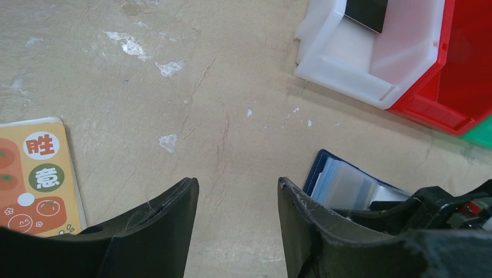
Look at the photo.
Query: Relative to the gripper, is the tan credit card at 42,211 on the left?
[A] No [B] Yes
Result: B
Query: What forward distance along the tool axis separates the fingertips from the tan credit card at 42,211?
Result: 0.6cm
